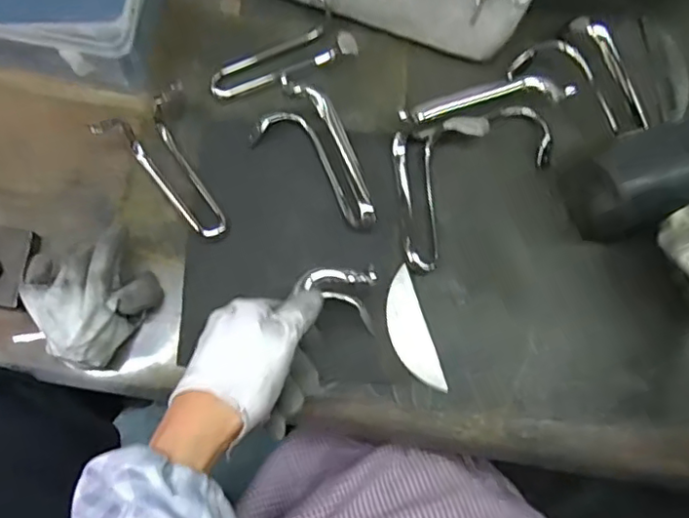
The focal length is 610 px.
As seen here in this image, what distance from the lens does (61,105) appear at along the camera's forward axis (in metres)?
0.51

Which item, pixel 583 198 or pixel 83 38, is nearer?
pixel 83 38

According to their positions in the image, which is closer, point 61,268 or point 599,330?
point 61,268

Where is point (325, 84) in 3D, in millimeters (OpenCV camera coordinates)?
(-18, -150, 546)

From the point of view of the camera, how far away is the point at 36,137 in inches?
19.90

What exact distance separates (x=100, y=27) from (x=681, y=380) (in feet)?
1.73

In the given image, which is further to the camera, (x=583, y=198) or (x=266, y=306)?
(x=583, y=198)

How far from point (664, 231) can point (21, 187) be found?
20.01 inches

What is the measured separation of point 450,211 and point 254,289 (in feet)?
0.58

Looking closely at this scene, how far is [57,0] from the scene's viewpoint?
0.46m

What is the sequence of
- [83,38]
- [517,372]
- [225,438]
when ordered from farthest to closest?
[517,372] > [83,38] > [225,438]

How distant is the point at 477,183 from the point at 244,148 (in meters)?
0.20

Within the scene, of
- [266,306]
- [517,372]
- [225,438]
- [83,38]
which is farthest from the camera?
[517,372]

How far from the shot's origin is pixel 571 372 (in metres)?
0.50

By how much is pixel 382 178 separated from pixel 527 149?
0.13m

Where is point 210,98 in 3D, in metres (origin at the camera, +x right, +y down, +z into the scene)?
(-0.116, -0.137, 0.527)

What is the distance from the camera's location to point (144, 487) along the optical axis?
297 millimetres

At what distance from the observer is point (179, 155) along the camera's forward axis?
20.04 inches

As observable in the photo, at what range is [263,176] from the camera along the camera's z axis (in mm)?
496

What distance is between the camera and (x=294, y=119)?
0.51 m

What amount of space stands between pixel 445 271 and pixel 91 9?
1.114 feet

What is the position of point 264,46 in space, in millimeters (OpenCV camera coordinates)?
(-71, -185, 548)

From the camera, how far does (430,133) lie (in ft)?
1.73
